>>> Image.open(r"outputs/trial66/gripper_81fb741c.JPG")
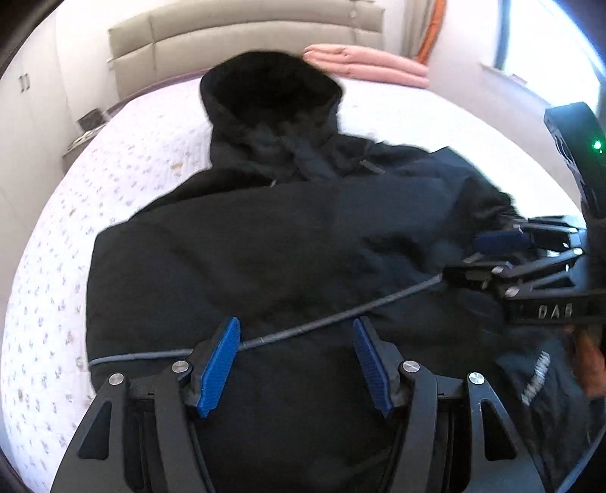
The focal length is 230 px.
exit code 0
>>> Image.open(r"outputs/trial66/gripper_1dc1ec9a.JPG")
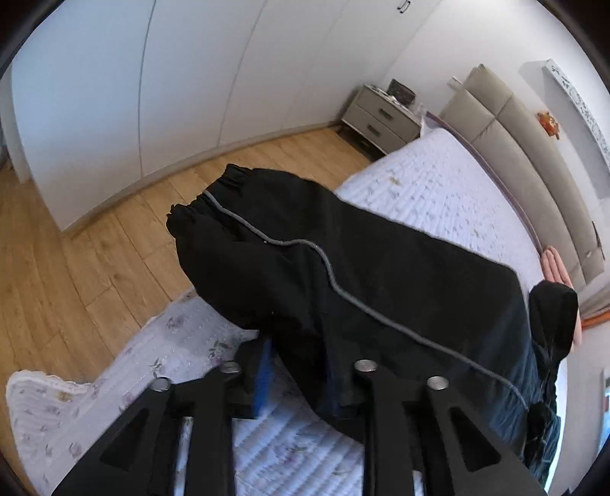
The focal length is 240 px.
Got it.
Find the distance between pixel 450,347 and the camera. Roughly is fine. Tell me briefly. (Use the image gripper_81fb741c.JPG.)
The distance from the camera to pixel 450,347 is 12 cm.
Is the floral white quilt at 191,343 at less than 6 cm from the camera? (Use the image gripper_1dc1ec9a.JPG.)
nope
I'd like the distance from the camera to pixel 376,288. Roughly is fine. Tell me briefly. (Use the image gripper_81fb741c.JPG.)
From where the picture was taken, pixel 376,288 is about 14 cm away.
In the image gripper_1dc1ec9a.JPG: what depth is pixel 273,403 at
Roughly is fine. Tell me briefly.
The depth of pixel 273,403 is 13 cm.
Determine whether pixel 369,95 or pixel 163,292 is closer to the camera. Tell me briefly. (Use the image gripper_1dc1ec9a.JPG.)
Of pixel 369,95 and pixel 163,292, nearest the camera position is pixel 163,292.
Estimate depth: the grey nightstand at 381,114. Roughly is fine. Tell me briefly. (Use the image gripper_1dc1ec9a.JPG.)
In camera coordinates, the grey nightstand at 381,114 has a depth of 124 cm.
